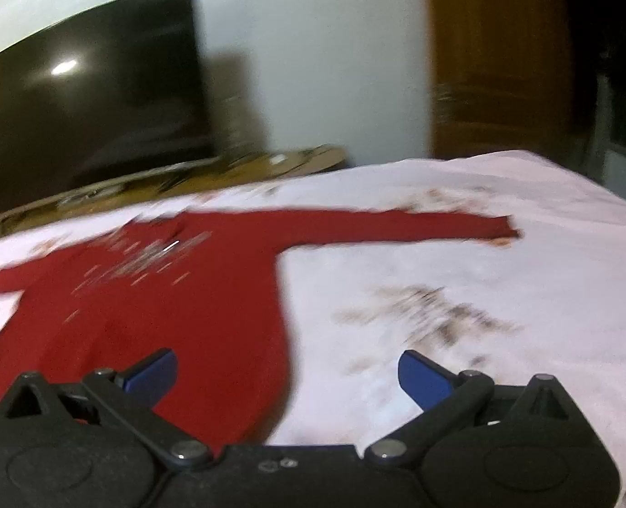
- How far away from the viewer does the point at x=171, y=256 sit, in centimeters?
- about 48 centimeters
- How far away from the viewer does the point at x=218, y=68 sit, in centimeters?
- about 118 centimeters
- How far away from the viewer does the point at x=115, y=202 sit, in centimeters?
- about 103 centimeters
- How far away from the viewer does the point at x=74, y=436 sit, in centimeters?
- about 5 centimeters
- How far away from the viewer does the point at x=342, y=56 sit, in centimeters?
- about 125 centimeters
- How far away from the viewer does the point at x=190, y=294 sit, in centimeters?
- about 39 centimeters
